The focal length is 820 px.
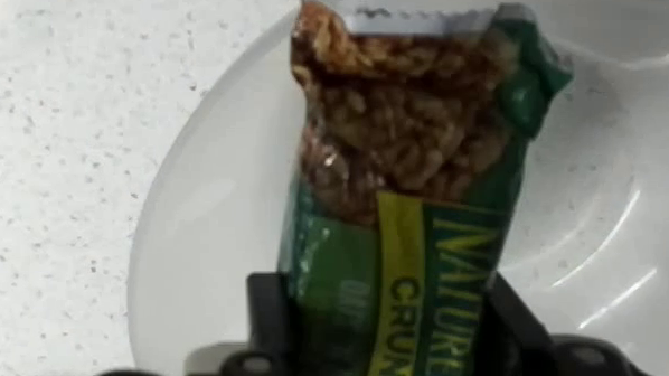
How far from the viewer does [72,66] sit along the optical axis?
0.282 metres

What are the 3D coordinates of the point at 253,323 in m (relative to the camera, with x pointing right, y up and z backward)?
(-0.014, -0.024, -0.143)

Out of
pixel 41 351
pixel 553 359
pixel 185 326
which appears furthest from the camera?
pixel 41 351

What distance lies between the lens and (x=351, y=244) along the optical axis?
0.492ft

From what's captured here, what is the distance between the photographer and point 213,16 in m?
0.275

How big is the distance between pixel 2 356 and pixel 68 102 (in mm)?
123

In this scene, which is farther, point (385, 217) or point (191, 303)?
point (191, 303)

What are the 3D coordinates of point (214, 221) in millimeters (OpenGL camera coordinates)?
(-37, -10, -252)

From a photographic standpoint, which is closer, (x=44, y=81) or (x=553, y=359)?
(x=553, y=359)

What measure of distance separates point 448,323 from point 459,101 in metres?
0.040

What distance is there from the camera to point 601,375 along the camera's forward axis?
0.424ft

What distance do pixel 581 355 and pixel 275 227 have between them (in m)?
0.145

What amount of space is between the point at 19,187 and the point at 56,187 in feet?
0.048

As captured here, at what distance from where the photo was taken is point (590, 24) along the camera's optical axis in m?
0.262

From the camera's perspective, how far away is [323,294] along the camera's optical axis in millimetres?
151

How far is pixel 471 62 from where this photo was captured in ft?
0.474

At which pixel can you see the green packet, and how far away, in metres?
[397, 234], 0.149 metres

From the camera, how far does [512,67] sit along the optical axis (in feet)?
0.476
